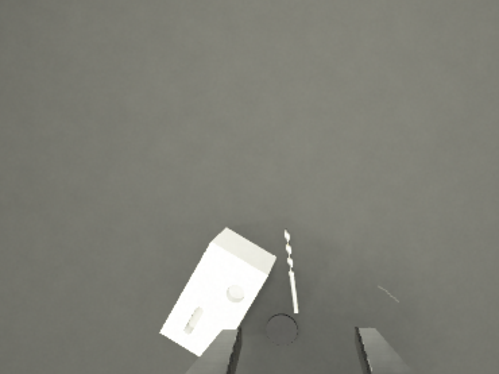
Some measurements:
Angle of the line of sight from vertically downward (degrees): 14°
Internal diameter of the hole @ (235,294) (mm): 11 millimetres
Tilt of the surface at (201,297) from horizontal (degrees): 0°
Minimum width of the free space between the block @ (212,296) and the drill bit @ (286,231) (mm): 7 millimetres
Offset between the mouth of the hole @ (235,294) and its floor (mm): 7 millimetres
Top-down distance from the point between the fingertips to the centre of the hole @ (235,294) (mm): 51 millimetres
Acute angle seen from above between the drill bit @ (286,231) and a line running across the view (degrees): 82°
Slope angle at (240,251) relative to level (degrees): 89°
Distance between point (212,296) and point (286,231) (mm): 60 millimetres
